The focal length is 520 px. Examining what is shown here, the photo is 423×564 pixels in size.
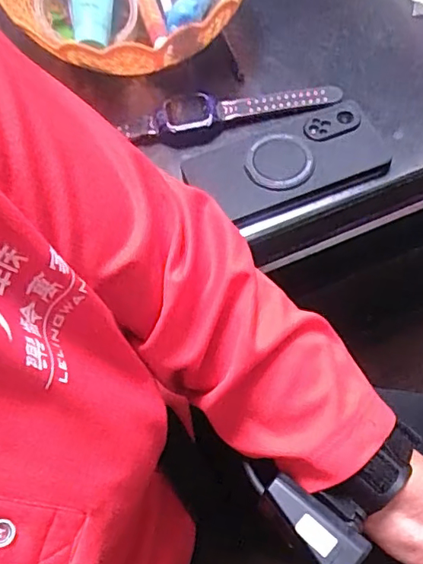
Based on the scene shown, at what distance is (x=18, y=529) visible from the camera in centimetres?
21.4

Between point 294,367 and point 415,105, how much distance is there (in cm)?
30.3

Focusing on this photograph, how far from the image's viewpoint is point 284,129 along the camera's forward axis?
46.8 centimetres

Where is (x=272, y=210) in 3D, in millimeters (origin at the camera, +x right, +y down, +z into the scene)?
(50, -55, 434)

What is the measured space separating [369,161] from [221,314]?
0.774 ft

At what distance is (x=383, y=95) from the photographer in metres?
0.487

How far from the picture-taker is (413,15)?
0.549m

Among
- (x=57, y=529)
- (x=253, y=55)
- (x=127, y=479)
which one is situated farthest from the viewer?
(x=253, y=55)

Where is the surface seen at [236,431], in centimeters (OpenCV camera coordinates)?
(1.5, 9.0, 30.4)

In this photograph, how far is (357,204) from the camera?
0.443m

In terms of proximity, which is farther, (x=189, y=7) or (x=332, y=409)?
(x=189, y=7)

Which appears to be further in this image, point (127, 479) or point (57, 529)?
point (127, 479)

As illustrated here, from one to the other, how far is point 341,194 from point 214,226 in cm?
18.4

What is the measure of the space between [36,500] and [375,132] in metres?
0.389

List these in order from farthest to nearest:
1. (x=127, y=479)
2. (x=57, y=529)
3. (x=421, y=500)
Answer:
(x=421, y=500), (x=127, y=479), (x=57, y=529)

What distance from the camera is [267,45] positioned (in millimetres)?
563

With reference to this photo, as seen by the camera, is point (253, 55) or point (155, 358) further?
point (253, 55)

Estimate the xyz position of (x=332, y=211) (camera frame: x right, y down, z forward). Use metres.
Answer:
(0.101, -0.056, 0.440)

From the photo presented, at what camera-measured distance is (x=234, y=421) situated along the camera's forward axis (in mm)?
300

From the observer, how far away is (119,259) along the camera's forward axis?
0.245 m

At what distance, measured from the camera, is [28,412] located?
21.8cm

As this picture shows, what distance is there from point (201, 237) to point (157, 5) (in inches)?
12.90

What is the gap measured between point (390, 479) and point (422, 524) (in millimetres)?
40
